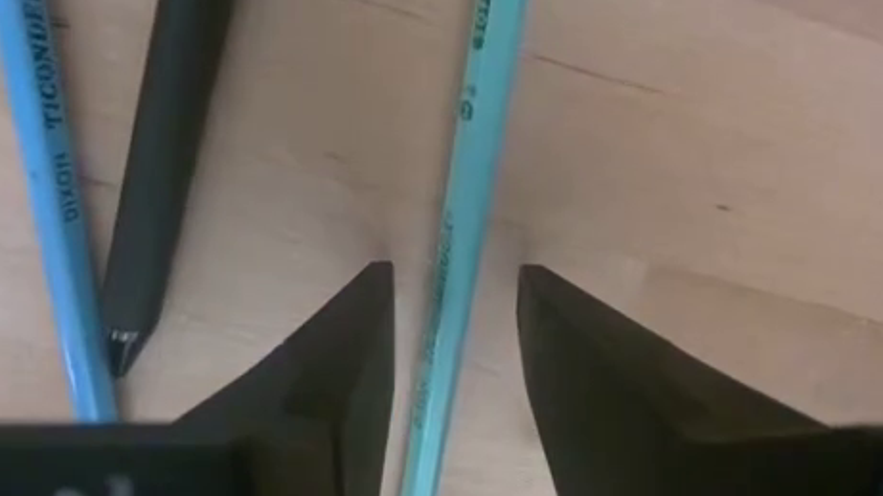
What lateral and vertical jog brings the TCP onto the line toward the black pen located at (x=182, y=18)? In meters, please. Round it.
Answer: Left 0.04 m, then up 0.05 m
